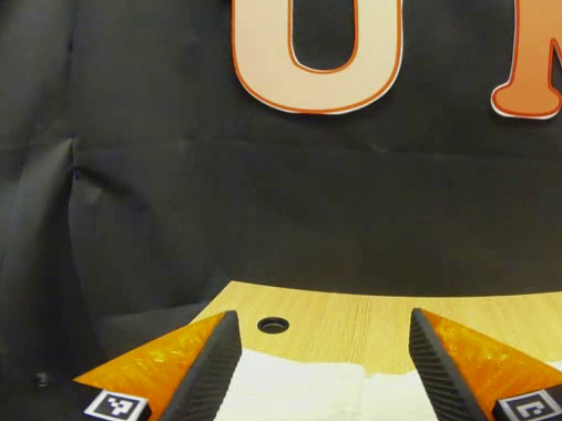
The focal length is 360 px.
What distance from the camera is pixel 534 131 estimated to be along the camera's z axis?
0.428 meters

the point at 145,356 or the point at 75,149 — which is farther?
the point at 75,149

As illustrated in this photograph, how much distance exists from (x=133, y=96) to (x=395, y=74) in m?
0.448

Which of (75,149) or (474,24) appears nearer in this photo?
(474,24)

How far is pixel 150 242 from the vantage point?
0.651 metres

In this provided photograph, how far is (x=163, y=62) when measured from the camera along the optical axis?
566 millimetres

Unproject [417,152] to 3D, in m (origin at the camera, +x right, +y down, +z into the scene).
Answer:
(0.207, -0.099, 0.504)

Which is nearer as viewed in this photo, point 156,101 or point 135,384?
point 135,384

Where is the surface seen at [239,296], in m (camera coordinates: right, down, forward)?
(-0.084, 0.194, 0.685)

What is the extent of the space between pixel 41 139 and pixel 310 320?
604mm

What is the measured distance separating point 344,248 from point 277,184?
171 millimetres

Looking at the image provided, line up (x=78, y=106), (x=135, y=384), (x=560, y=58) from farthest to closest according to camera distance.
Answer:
(x=78, y=106)
(x=560, y=58)
(x=135, y=384)

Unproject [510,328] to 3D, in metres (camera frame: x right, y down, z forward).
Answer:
(0.364, 0.236, 0.466)

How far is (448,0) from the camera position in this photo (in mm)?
399

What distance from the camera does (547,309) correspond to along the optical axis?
46.3 centimetres

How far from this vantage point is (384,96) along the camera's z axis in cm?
48.7

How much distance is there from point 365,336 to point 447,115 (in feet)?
1.362

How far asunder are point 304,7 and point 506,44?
325 mm

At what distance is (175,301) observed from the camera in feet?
2.289

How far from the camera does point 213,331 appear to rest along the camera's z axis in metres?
0.140

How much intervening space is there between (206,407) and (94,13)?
693 mm

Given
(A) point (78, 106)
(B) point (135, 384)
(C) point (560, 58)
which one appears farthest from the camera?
(A) point (78, 106)

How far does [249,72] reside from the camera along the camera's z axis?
1.760 feet
